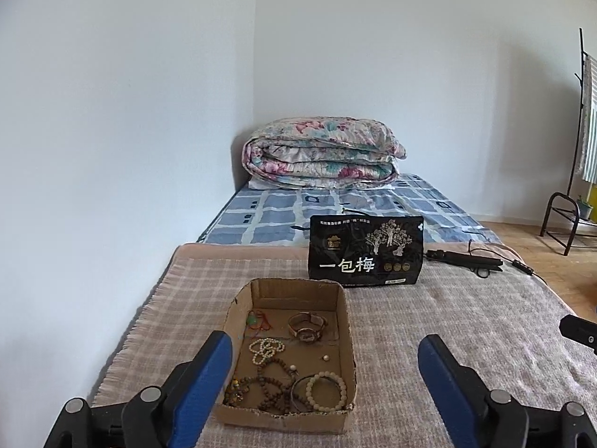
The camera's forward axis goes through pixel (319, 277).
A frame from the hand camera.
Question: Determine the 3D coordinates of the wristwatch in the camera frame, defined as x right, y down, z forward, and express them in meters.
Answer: (-0.016, 0.113, 0.439)

